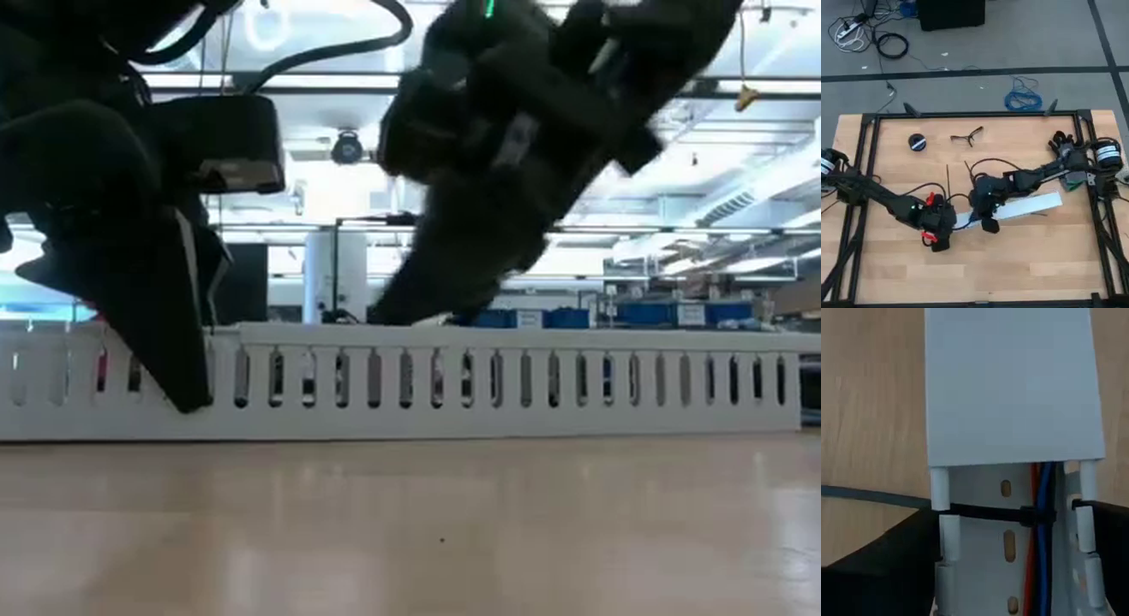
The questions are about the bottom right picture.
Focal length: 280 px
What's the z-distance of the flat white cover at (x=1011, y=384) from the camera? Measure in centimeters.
~8.5 centimeters
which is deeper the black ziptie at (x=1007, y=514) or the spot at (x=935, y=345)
the black ziptie at (x=1007, y=514)
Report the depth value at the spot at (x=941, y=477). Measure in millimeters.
~87 millimeters
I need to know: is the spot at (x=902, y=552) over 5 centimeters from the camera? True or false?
true
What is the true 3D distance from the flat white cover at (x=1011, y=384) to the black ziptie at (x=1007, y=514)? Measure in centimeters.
~5.2 centimeters
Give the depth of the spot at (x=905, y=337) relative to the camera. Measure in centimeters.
~12.9 centimeters
